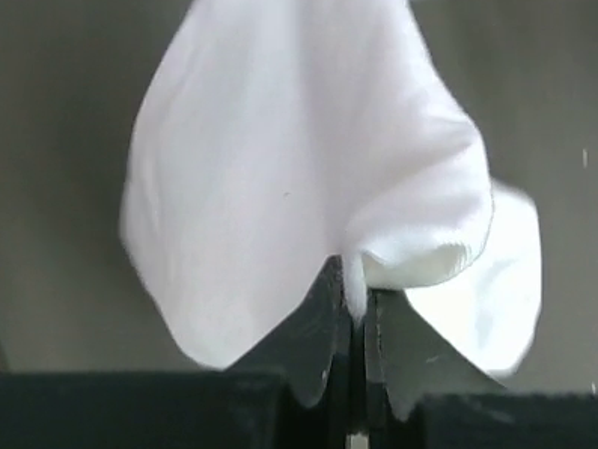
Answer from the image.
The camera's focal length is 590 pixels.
| the spot at (439, 238) depth from viewpoint | 11.3 cm |
| 3D dist the spot at (591, 121) to the spot at (3, 79) | 40.3 cm |
| depth reading for the spot at (88, 314) | 39.1 cm |
| Euclidean distance the spot at (62, 92) to the spot at (428, 178) | 31.3 cm |
| distance camera to the spot at (591, 121) | 42.3 cm |
| the spot at (3, 79) range from camera | 36.7 cm |
| distant one of the spot at (42, 326), the spot at (428, 178) | The spot at (42, 326) |
| viewer distance to the spot at (62, 92) | 37.2 cm |
